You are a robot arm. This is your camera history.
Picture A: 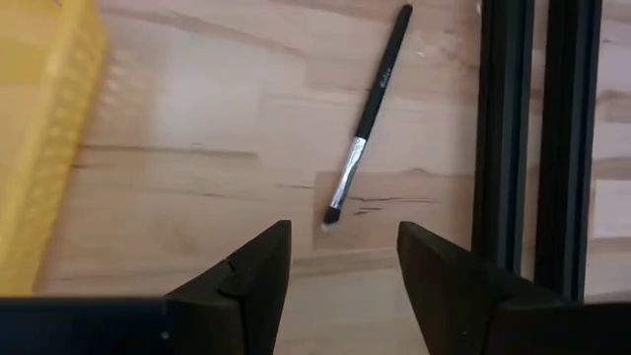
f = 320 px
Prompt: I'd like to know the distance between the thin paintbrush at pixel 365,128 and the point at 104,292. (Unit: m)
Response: 0.155 m.

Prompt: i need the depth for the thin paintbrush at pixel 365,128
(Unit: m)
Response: 0.180 m.

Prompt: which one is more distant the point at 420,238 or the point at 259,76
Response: The point at 259,76.

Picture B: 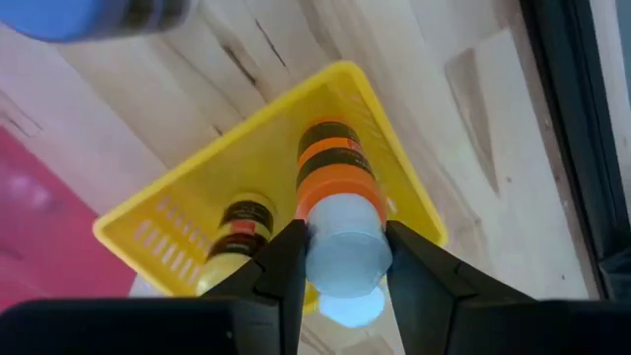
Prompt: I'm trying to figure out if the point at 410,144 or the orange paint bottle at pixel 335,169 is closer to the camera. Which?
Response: The orange paint bottle at pixel 335,169.

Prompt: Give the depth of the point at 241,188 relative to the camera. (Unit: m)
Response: 0.212 m.

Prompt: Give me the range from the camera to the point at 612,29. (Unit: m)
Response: 0.174 m.

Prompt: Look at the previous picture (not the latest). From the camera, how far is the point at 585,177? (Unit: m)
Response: 0.201 m.

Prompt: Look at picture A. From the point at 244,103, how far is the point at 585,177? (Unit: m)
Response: 0.214 m.

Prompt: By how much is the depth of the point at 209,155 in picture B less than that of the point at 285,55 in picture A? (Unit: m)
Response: 0.028 m.

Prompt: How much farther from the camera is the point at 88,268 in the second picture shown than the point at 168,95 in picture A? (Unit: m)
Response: 0.085 m.

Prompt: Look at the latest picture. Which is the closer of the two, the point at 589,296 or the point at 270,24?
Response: The point at 270,24.

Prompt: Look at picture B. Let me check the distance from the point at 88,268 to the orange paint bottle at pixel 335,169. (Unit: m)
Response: 0.230 m.

